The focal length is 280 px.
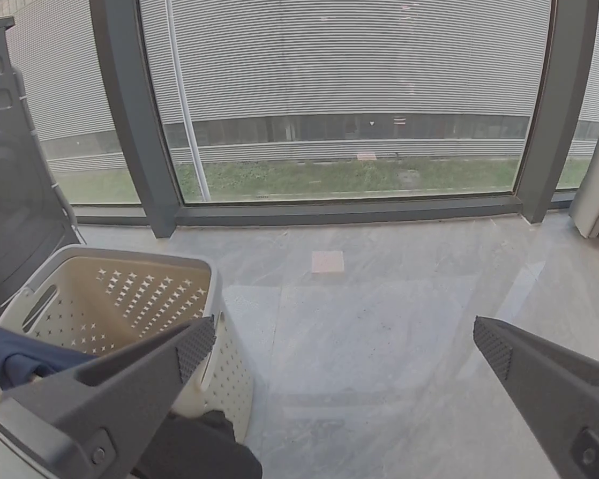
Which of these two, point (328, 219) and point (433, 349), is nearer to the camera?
point (433, 349)

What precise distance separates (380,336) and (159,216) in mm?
845

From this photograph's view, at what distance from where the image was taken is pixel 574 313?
0.588 meters

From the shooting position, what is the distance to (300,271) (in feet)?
2.912

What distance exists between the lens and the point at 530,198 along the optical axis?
0.881 m

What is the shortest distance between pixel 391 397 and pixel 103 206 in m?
1.370

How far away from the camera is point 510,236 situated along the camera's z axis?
873 mm

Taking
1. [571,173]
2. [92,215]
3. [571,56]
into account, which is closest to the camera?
[571,56]

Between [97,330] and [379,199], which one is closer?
[97,330]

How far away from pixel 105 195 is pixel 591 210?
2.021 m

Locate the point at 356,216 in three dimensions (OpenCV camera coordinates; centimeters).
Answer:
(21.1, -8.2, 102.5)

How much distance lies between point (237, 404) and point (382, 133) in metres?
0.878

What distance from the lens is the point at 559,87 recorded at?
1.969ft

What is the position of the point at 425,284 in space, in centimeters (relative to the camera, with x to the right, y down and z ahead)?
(36.7, 14.3, 78.6)

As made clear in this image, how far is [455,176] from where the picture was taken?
97.6cm

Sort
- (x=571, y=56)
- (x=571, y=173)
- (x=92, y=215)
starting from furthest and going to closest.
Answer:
(x=92, y=215)
(x=571, y=173)
(x=571, y=56)

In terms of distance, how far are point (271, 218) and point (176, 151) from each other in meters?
0.451

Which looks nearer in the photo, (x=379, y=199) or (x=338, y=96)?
(x=338, y=96)

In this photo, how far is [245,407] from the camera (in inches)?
20.85

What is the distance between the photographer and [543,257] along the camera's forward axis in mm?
768

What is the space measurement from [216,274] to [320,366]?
375mm

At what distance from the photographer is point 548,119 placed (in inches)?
27.19

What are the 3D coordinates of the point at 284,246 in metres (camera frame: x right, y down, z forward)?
(-0.053, 0.026, 0.983)
